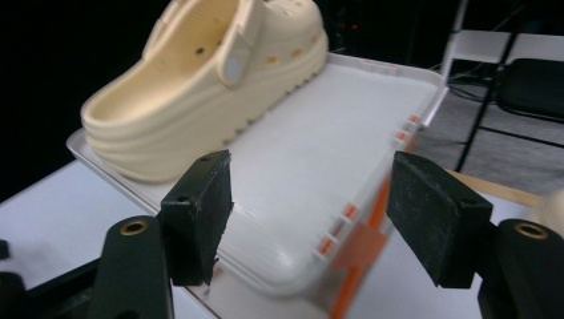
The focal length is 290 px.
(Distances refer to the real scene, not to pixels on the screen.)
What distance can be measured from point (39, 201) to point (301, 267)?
48.0 cm

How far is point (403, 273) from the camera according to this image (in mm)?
305

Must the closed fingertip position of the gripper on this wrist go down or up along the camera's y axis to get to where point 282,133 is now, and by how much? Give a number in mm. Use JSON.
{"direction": "up", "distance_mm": 27}

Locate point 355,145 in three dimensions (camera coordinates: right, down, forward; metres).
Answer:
(0.055, -0.010, 0.213)

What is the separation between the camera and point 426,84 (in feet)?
0.918

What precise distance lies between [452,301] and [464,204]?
277mm

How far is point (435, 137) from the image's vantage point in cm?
145.0

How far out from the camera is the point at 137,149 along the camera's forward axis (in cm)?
18.0

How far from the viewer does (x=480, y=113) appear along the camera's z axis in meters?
1.003

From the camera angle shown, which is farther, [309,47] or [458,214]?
[309,47]

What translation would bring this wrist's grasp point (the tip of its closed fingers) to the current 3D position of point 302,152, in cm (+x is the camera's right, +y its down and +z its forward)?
(0.7, -1.2, 10.1)

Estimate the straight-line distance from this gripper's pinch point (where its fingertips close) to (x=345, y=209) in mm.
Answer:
61

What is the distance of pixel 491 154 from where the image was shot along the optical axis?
131.0cm

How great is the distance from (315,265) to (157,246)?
0.096 meters

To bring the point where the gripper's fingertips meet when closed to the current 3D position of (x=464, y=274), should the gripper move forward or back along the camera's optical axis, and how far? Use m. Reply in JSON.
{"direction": "back", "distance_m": 0.040}

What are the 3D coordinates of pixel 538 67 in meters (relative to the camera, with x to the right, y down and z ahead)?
(0.886, -0.318, 0.992)

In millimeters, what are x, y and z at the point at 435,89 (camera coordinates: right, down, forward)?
(146, -66, 271)

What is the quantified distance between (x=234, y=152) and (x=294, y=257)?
10.3cm

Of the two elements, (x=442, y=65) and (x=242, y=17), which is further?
(x=442, y=65)

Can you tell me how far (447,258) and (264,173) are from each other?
14.0 centimetres

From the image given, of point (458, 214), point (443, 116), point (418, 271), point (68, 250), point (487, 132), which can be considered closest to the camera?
point (458, 214)

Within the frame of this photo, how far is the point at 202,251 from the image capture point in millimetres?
75

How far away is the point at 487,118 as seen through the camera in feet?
4.887

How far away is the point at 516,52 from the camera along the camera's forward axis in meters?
1.381

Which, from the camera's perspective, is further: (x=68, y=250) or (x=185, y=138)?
(x=68, y=250)

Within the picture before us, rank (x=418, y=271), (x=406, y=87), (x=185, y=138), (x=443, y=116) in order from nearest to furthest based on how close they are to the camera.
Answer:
(x=185, y=138)
(x=406, y=87)
(x=418, y=271)
(x=443, y=116)

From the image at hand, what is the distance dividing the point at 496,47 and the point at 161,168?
180.5cm
